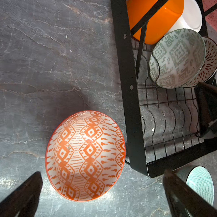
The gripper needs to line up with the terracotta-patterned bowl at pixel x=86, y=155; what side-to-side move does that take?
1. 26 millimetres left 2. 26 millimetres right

1

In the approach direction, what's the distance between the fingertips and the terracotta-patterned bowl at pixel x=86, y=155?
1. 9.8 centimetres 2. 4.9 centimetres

1

